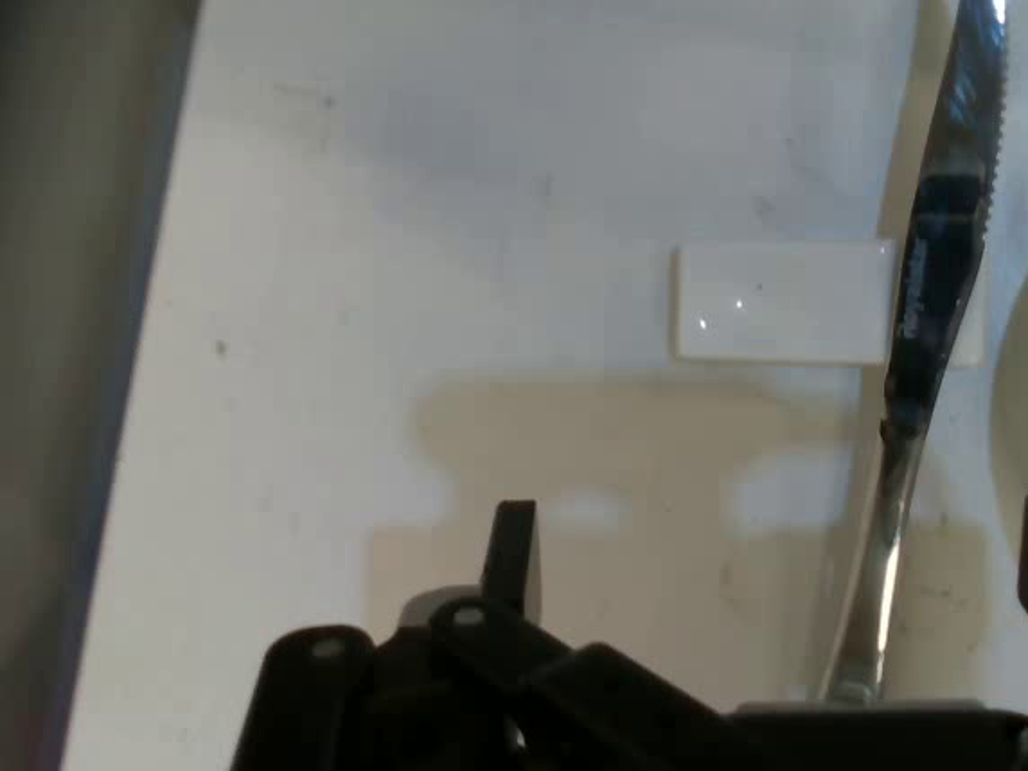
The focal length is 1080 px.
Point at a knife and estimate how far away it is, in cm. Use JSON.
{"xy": [935, 302], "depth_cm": 26.2}
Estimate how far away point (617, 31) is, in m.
0.29
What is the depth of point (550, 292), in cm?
29.8
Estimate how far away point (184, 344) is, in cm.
32.2
